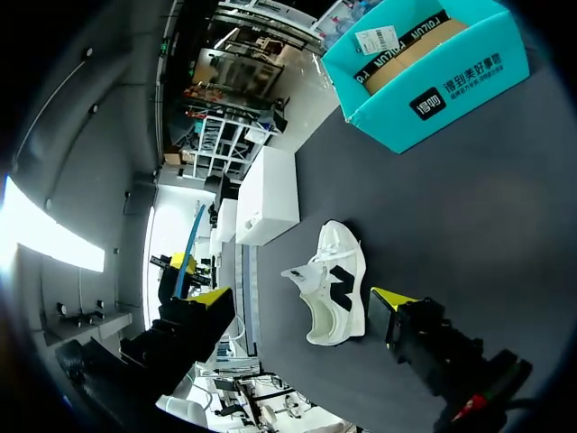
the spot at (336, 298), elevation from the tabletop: 0.074 m
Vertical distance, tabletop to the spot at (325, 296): 0.099 m
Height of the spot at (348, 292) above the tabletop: 0.043 m
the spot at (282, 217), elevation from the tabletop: 0.069 m
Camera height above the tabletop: 0.334 m
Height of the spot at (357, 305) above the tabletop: 0.021 m
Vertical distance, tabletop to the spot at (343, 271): 0.050 m
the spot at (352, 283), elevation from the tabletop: 0.031 m
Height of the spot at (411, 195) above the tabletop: 0.000 m
